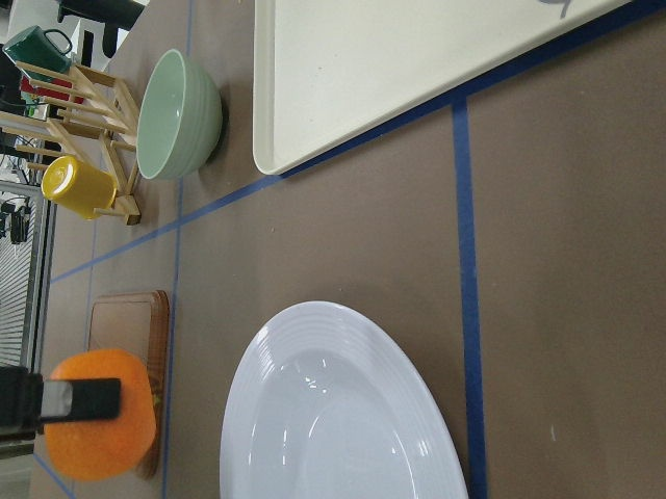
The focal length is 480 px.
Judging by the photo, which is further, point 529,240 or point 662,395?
point 529,240

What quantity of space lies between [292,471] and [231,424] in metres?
0.06

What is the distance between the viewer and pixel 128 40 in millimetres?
850

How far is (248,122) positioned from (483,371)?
330 millimetres

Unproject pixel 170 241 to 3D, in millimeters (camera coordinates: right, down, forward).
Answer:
(-200, -7, 588)

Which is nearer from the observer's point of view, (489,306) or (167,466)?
(489,306)

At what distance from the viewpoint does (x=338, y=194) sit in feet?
1.13

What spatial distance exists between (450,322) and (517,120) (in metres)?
0.11

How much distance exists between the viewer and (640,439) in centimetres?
18.4

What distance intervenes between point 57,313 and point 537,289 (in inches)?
43.76

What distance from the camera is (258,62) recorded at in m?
0.44

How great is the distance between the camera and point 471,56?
262 mm

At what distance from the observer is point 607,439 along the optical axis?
0.633ft

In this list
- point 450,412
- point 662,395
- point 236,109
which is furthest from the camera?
point 236,109

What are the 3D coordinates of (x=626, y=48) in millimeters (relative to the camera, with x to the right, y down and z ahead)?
(125, -85, 203)

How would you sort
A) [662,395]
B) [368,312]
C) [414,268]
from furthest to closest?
1. [368,312]
2. [414,268]
3. [662,395]

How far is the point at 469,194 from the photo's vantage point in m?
0.26

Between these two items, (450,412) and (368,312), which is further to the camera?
(368,312)

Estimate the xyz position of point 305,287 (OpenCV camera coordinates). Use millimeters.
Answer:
(-21, 30, 363)

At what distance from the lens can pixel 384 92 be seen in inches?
12.34

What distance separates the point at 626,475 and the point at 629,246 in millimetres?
90

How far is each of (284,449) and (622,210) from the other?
0.844ft

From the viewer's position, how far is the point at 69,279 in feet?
3.32
